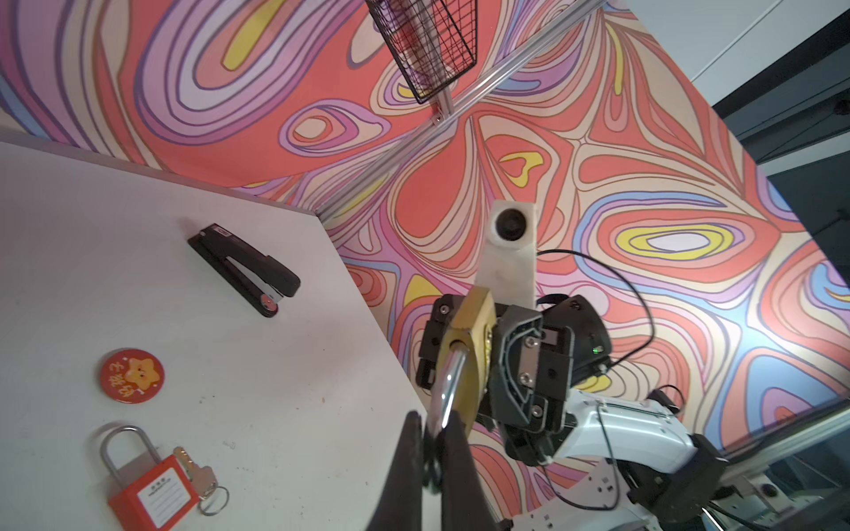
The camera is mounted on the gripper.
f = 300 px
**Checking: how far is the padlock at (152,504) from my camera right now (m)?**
0.233 m

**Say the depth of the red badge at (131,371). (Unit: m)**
0.277 m

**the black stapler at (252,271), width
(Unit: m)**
0.062 m

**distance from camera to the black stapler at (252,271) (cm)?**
44.2 cm

